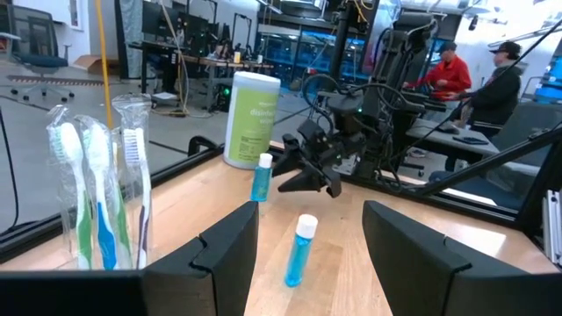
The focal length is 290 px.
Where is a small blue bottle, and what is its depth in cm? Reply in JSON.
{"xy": [307, 224], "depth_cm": 32.7}
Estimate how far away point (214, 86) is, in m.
4.812
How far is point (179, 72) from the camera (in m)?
4.498
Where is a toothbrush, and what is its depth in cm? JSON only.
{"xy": [67, 146], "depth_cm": 21.8}
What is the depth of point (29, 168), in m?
2.110
